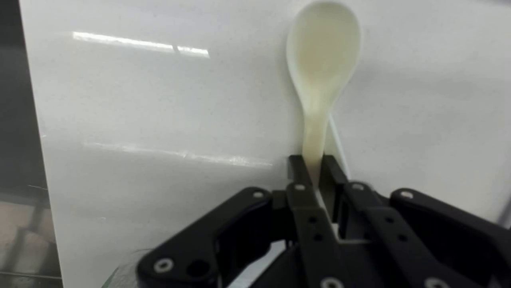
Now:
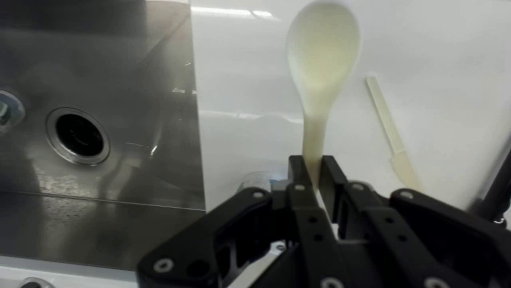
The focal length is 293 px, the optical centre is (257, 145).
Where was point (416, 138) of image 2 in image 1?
hidden
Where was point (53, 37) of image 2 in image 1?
out of view
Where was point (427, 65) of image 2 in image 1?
[398, 99]
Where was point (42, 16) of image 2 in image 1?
out of view
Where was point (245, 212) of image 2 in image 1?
on the gripper
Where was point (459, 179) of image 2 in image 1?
hidden
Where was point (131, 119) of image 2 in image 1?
[9, 160]
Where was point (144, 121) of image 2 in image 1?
[28, 163]
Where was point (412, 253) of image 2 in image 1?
on the gripper
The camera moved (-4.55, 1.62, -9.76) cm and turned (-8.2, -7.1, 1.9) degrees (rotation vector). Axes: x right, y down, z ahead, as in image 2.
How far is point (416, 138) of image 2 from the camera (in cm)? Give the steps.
Same point in image 1: hidden, so can't triangulate
Depth by eye ≈ 27.5 cm
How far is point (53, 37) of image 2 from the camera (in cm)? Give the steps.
Same point in image 1: out of view, so can't triangulate
Depth by eye ≈ 42.7 cm
